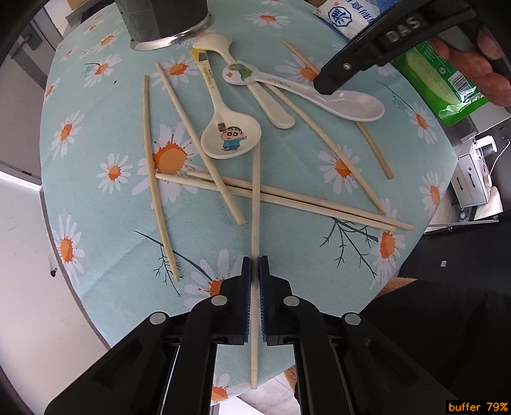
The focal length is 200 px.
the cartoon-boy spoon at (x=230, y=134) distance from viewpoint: 13.9 cm
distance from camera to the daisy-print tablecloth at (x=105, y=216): 12.5 cm
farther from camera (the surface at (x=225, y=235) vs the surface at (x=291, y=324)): The surface at (x=225, y=235)
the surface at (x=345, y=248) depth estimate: 13.6 cm
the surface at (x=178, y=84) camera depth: 14.4 cm
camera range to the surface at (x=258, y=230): 13.3 cm
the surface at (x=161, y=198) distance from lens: 13.1 cm
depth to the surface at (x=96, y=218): 12.4 cm
